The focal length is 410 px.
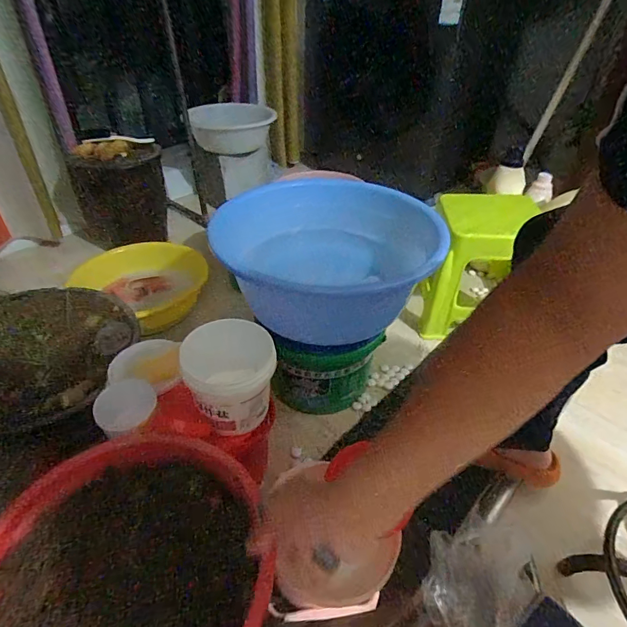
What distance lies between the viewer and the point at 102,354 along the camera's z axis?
0.777m

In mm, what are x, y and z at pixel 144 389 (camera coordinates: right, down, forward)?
(-254, 114, 614)

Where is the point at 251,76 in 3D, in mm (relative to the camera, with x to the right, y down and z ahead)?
(-245, -944, 1628)

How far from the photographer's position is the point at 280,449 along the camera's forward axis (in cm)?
79.8

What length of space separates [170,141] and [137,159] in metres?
0.224

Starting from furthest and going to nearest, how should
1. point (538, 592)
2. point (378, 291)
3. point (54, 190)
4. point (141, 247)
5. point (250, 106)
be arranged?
1. point (250, 106)
2. point (54, 190)
3. point (141, 247)
4. point (378, 291)
5. point (538, 592)

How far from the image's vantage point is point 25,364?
2.283 ft

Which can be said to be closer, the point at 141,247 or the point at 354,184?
the point at 354,184

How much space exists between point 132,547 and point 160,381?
0.237 metres

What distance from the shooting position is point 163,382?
630mm

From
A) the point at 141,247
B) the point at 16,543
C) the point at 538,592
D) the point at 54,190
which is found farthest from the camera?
the point at 54,190

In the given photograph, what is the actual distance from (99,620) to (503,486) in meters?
0.608

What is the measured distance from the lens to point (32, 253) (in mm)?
1389

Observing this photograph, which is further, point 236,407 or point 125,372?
point 125,372

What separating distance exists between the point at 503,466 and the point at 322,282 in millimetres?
492

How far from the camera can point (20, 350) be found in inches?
28.08

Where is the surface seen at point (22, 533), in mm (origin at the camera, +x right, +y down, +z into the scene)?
(-320, 242, 449)

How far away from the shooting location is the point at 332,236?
907 mm

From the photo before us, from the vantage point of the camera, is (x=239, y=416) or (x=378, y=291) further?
(x=378, y=291)

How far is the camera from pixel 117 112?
1336 millimetres

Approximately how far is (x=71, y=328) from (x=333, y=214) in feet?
1.896

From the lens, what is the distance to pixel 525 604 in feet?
1.745

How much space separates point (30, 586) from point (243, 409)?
281 millimetres
